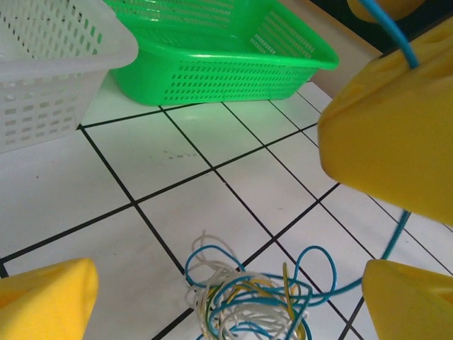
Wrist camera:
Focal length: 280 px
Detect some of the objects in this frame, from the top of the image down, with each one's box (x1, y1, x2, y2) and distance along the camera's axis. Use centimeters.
- white plastic basket: [0, 0, 138, 152], 26.4 cm
- green plastic basket: [105, 0, 338, 105], 26.0 cm

